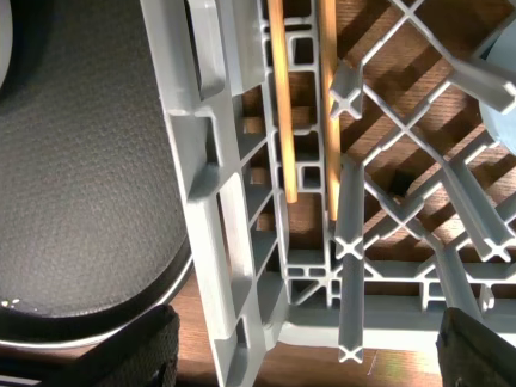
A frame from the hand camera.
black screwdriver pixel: Not in this picture
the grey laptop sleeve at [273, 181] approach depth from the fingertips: Grey laptop sleeve not visible
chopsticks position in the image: [282, 90]
